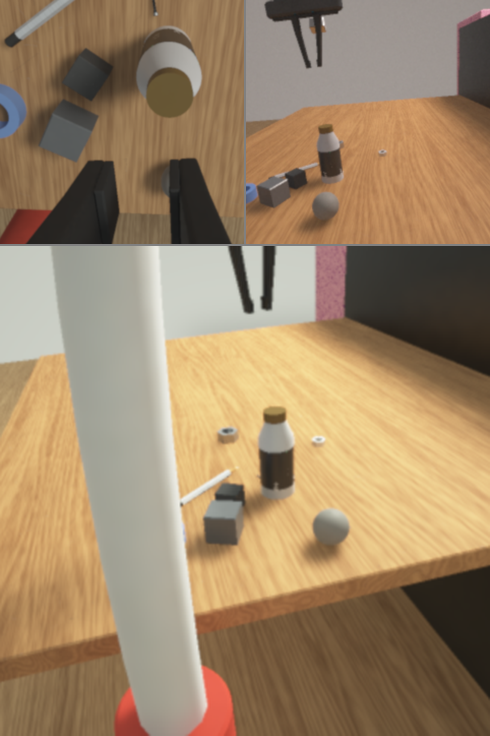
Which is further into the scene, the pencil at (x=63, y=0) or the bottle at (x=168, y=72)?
the pencil
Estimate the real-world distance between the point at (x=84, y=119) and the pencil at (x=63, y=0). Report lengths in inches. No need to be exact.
4 in
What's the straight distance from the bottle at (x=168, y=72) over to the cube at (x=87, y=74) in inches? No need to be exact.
5 in
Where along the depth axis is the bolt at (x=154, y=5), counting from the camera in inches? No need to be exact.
12 in
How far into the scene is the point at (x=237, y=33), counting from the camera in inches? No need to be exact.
12 in
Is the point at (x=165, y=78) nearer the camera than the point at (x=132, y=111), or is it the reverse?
the point at (x=165, y=78)
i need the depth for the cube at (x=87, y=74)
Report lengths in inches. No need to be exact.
12 in
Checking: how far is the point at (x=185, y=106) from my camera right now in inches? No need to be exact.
8 in
